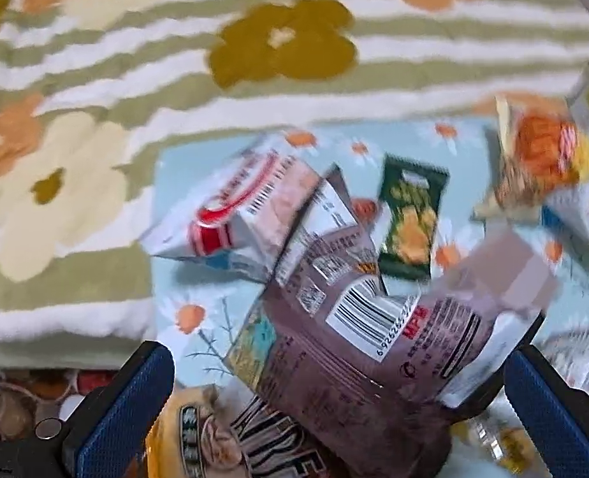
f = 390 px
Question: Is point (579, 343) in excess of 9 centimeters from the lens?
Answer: Yes

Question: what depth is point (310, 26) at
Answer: The picture puts point (310, 26) at a depth of 64.5 centimeters.

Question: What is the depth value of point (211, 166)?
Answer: The picture puts point (211, 166) at a depth of 32.1 centimeters.

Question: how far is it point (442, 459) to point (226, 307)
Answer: From point (442, 459) to point (226, 307) it is 17.4 centimeters.

